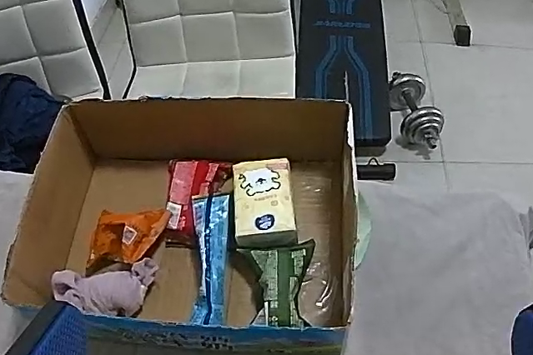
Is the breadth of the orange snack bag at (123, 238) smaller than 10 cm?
yes
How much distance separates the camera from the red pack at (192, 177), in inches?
Roughly 21.2 in.
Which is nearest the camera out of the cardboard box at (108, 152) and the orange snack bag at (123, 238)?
Closer: the orange snack bag
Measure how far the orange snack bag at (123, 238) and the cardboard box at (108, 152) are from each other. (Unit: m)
I'd say 0.133 m.
